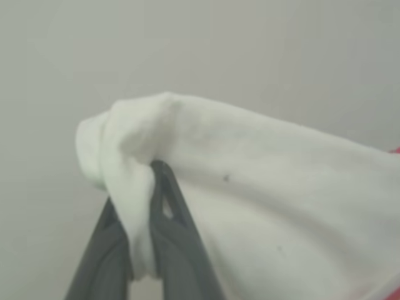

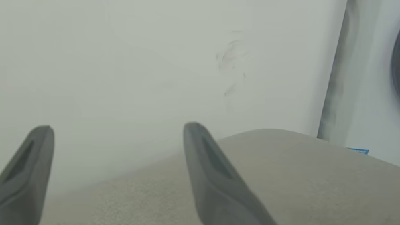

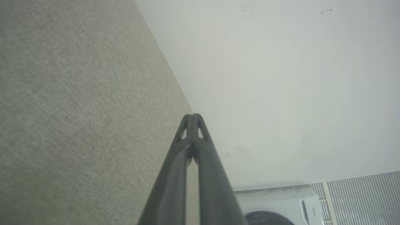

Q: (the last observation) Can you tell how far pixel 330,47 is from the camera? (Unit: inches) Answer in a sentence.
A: The range from the camera to pixel 330,47 is 21.2 in.
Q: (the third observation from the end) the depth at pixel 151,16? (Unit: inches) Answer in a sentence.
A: The distance between the lens and pixel 151,16 is 16.9 in.
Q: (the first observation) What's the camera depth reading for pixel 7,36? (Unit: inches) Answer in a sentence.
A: Pixel 7,36 lies at roughly 14.1 in from the camera.
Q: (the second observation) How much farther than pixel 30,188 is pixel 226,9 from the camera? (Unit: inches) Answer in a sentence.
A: The additional distance from the camera to pixel 226,9, beyond pixel 30,188, is 27.0 in.
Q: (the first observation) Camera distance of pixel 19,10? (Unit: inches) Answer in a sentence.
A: Pixel 19,10 has a depth from the camera of 14.2 in.
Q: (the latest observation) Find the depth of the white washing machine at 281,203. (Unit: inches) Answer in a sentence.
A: The white washing machine at 281,203 sits 41.8 in from the camera.
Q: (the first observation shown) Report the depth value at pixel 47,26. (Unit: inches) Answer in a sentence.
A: Pixel 47,26 appears at a camera distance of 14.8 in.
